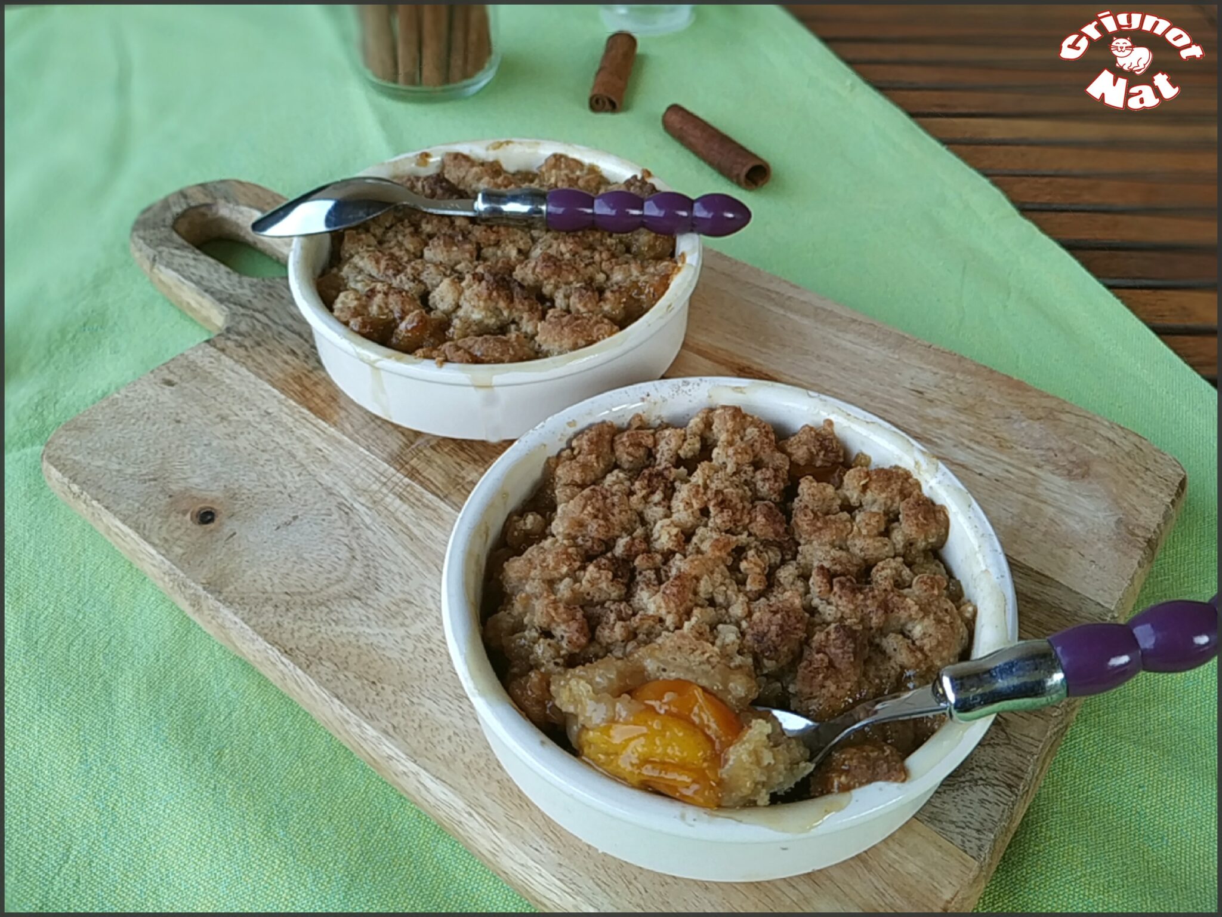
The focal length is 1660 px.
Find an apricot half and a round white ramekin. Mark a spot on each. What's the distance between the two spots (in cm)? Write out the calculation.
Apricot half: pixel (667, 742), depth ≈ 38.8 cm
Round white ramekin: pixel (656, 813), depth ≈ 38.3 cm
Gap across the image ≈ 1.6 cm
Depth gap = 38.8 − 38.3 = 0.5 cm
Straight-line distance = √(gap across the image² + depth gap²) = √(1.6² + 0.5²) = 1.7 cm
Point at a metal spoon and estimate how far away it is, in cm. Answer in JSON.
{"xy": [507, 209], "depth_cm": 51.2}
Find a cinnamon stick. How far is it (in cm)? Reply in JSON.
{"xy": [716, 148], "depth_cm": 63.1}
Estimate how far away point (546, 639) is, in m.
0.417
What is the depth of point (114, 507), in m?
0.490
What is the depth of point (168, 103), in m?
0.686
